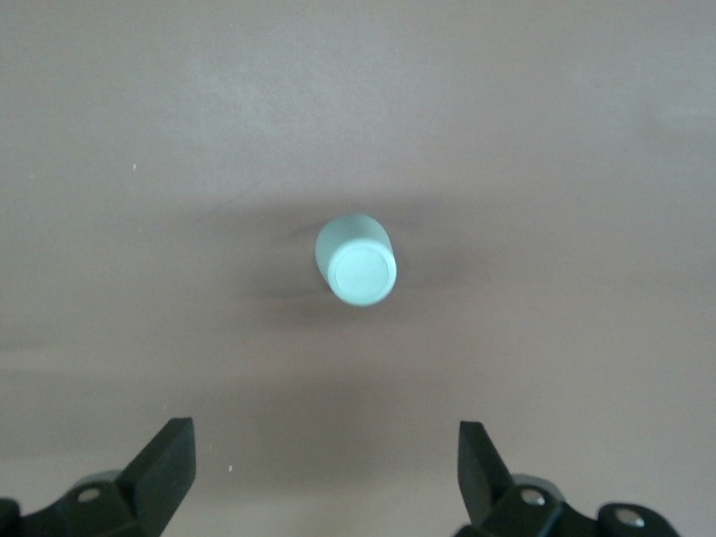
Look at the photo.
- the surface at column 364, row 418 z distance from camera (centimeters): 49.1
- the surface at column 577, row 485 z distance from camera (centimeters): 54.8
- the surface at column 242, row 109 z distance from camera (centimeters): 39.9
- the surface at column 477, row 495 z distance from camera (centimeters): 12.5
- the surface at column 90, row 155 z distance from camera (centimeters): 39.4
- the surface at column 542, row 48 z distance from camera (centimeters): 41.4
